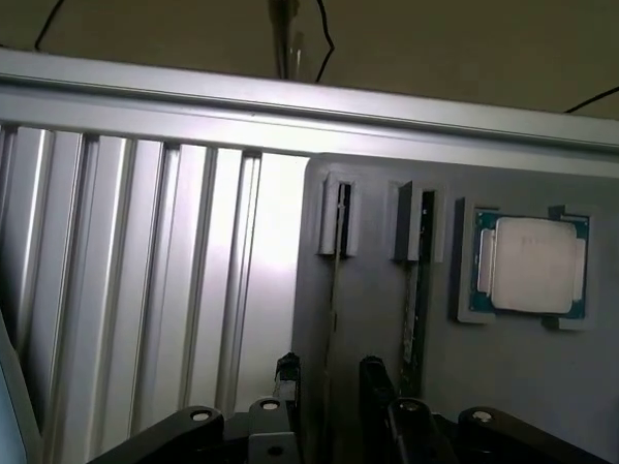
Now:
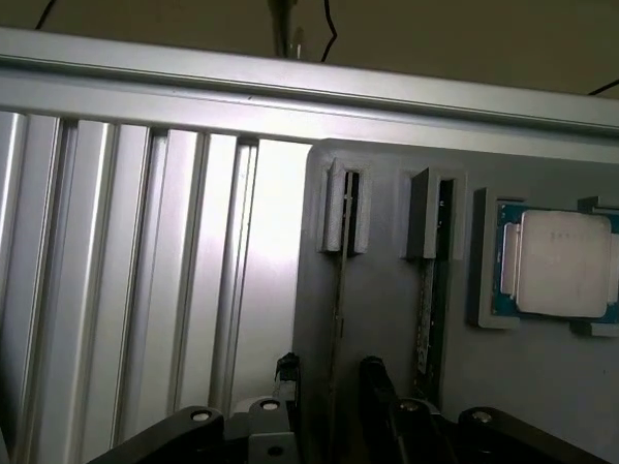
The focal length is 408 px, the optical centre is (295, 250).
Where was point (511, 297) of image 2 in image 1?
[486, 294]
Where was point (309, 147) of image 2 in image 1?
[307, 159]
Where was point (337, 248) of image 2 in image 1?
[331, 251]
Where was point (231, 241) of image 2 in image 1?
[237, 244]
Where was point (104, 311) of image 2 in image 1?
[123, 308]
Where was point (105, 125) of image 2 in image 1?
[124, 140]
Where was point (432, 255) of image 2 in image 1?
[415, 258]
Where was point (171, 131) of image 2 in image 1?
[182, 146]
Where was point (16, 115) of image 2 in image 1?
[43, 131]
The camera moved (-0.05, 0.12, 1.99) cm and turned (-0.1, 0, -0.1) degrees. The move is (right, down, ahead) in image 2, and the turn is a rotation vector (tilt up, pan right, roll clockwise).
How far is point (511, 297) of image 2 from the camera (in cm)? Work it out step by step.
Match in image 1: (486, 294)
Lens distortion: small
Without the rotation = (486, 294) rotated by (0.1, 0, 0.1) degrees = (486, 294)
Parallax in x = 486 - 511 = -25 px
Pixels from centre = 486 - 295 = 191 px
Depth = (focal length * move right - pixels from centre * move ahead) / parallax = (408 * (-0.05) - 191 * 1.99) / (-25) = (-20.4 - 380.09) / (-25) = -400.49 / (-25) = 16.0 cm
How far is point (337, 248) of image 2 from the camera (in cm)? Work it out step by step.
Match in image 1: (331, 251)
Lens distortion: small
Without the rotation = (331, 251) rotated by (0.1, 0, 0.1) degrees = (331, 250)
Parallax in x = 331 - 337 = -6 px, too small to triangulate
Depth: about 15.7 cm
